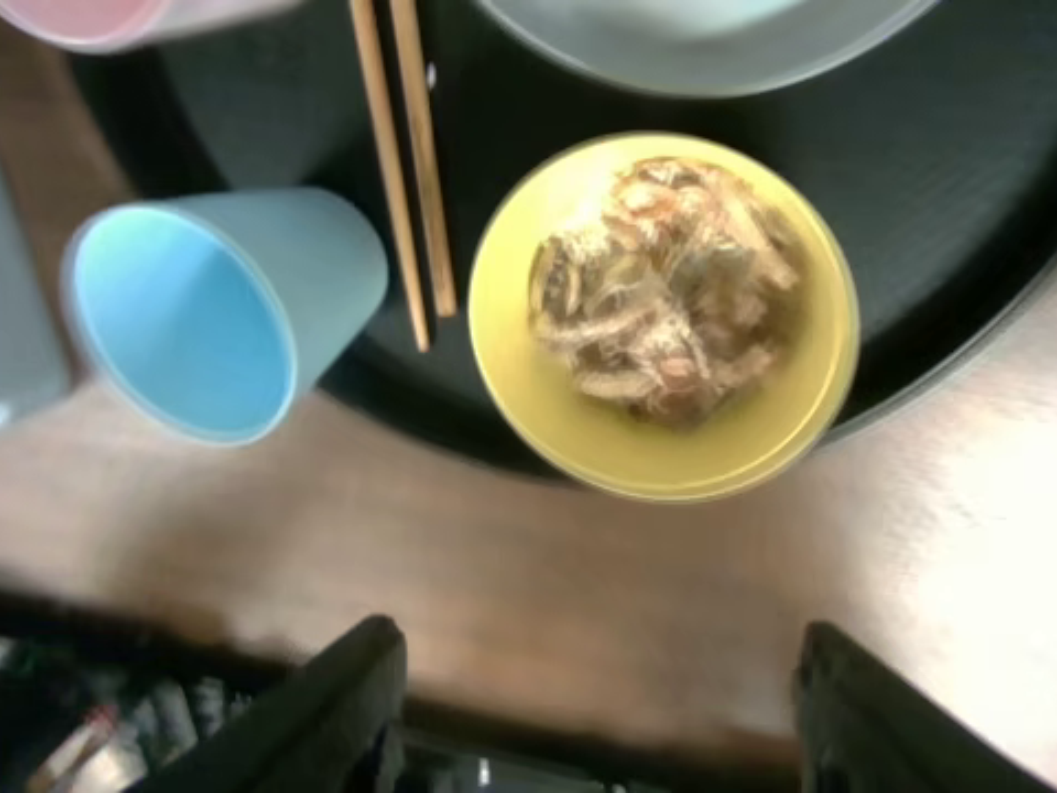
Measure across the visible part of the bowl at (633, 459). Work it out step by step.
Real span ≈ 12.2 cm
Edges: (470, 318), (857, 318)
Span in pixels = 857 - 470 = 387 px
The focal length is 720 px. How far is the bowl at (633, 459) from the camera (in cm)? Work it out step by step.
Depth = focal length · real span / span in pixels = 720 · 12.2 / 387 = 22.7 cm
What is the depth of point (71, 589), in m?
0.44
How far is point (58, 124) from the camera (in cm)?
29.5
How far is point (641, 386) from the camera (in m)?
0.26
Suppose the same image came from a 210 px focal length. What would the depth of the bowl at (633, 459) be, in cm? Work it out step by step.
Depth = focal length · real span / span in pixels = 210 · 12.2 / 387 = 6.6 cm
